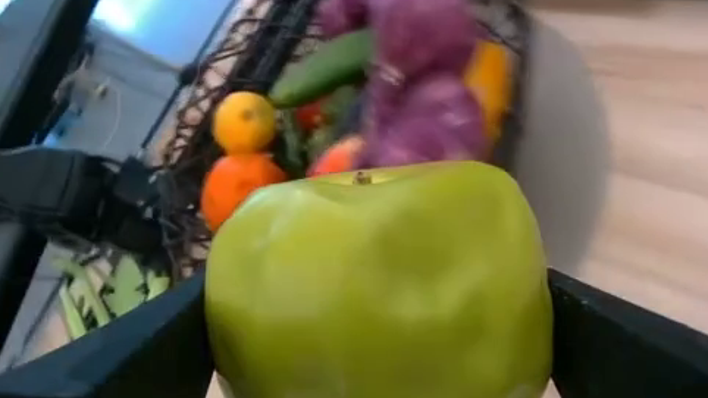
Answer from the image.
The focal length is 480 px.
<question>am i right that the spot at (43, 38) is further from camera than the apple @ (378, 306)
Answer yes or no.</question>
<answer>yes</answer>
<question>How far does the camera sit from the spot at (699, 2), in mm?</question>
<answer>The spot at (699, 2) sits about 327 mm away.</answer>
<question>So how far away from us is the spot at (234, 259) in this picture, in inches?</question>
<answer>Approximately 3.4 in.</answer>
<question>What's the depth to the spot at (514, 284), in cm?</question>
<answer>8.8 cm.</answer>
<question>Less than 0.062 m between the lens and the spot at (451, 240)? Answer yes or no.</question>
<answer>no</answer>
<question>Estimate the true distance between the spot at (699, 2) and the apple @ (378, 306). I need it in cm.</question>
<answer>The distance is about 37.0 cm.</answer>
